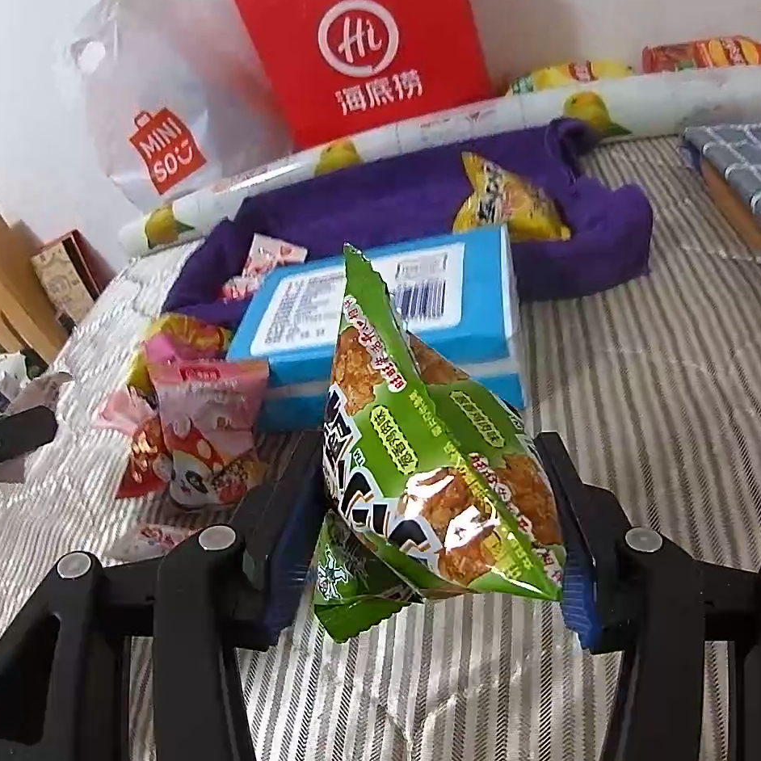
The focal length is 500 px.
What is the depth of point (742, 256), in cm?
28.6
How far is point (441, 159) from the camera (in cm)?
46.0
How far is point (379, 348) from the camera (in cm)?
9.5
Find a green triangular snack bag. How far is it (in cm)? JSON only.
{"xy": [430, 454], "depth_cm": 7.9}
